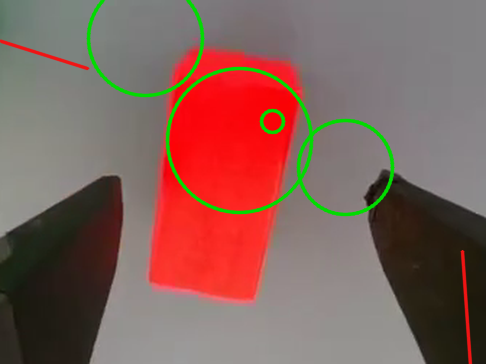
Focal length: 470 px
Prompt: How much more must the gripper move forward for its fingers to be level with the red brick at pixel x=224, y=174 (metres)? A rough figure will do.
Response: 0.01

